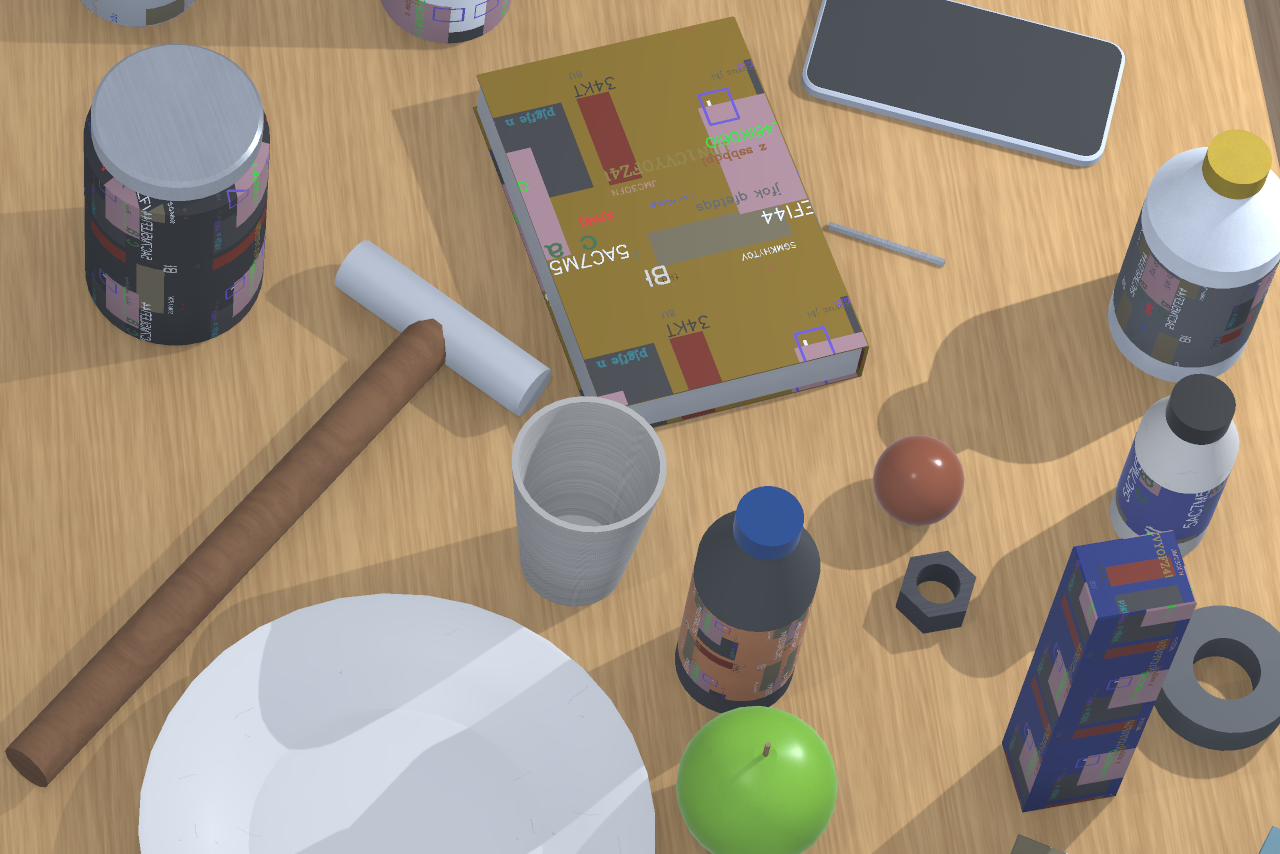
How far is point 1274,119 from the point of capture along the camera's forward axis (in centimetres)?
338.4

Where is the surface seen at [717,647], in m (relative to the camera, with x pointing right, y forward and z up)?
(0.035, 2.155, -0.099)

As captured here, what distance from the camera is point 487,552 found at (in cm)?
223.6

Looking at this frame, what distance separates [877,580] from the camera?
7.375ft

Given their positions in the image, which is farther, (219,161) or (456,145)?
(456,145)

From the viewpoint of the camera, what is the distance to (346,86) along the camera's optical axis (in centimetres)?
235.6

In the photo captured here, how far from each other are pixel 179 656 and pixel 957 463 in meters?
0.372

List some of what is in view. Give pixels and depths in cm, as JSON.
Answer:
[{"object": "hammer", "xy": [286, 492], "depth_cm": 221.3}, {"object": "bottle", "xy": [1199, 260], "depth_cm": 222.7}]

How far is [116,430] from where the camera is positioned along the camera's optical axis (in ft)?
7.379

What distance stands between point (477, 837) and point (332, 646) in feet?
0.365

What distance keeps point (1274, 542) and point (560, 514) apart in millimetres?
340

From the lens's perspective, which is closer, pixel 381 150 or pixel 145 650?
pixel 145 650

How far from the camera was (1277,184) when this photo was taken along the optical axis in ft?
7.355

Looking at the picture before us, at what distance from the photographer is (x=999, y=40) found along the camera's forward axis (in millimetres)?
2396

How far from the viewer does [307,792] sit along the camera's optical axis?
2162 mm

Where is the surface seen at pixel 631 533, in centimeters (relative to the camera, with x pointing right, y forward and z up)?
(-0.4, 216.1, -4.8)

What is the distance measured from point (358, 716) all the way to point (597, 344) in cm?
21.7
